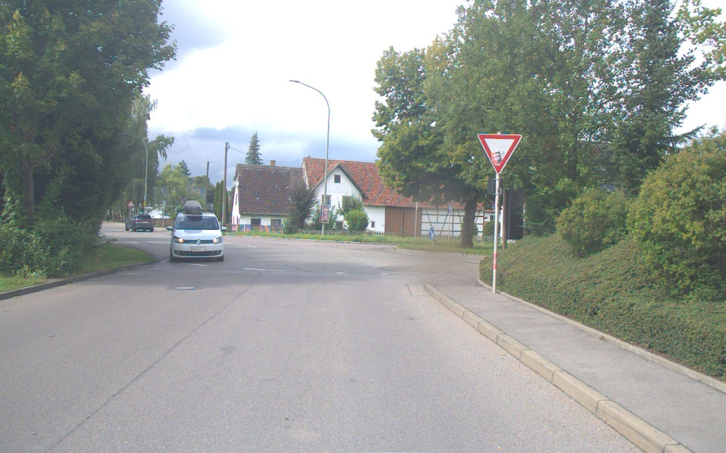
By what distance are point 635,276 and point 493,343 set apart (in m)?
2.04

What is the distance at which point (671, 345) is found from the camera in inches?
252

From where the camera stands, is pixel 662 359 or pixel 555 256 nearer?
pixel 662 359

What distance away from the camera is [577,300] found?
8.69m

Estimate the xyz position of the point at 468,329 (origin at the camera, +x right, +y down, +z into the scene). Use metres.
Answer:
(1.49, 1.39, 8.91)

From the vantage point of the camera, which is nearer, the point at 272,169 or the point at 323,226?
the point at 323,226

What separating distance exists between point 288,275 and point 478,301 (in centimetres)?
659

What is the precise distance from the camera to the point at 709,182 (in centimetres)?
605

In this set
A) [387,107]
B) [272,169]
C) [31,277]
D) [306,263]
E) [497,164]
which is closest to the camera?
[497,164]

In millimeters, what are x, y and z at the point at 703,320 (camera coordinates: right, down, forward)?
(3153, 836, 5807)

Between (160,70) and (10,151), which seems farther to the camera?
(160,70)

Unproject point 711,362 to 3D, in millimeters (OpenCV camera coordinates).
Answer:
(3170, 1183, 5715)

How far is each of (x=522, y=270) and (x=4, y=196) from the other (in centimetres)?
1507

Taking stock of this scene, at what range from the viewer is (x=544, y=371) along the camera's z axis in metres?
6.38

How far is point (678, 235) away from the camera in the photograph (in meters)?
6.63

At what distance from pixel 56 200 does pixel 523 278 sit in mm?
11248

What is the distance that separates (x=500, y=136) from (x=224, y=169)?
50.1m

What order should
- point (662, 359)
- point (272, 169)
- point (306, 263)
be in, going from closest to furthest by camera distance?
point (662, 359) → point (306, 263) → point (272, 169)

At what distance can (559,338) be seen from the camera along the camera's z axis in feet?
24.9

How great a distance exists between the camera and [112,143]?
19.6 metres

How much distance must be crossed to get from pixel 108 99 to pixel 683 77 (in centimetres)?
1245

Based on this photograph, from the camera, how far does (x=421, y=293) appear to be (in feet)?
42.8

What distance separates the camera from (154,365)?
258 inches
